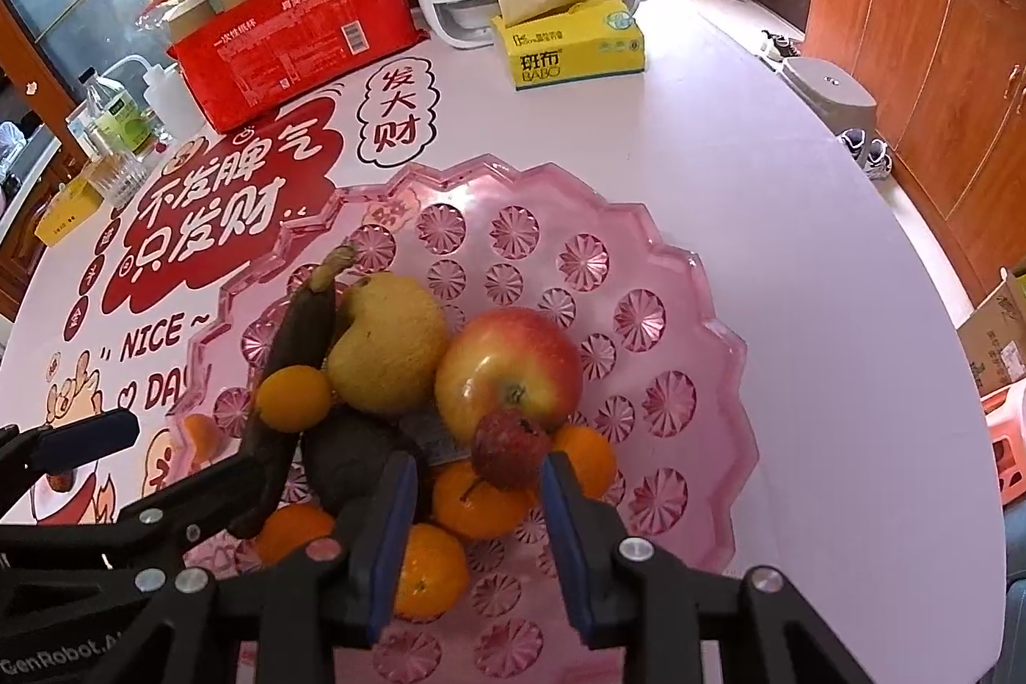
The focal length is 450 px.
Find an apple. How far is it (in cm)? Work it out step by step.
Pixel: (510, 357)
Endpoints: (434, 384), (579, 361)
Size in the image = √((579 - 434)² + (384 - 361)²) = 147 px
Physical size ≈ 6.3 cm
Distance from the camera = focal length × physical size / size in the image = 450 × 6.3 / 147 = 19.3 cm
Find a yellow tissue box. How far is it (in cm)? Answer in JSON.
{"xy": [595, 39], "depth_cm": 32.5}
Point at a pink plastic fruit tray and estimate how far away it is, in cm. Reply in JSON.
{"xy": [489, 234], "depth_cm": 24.6}
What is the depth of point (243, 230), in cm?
36.4
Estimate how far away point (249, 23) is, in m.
0.362
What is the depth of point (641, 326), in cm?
20.0
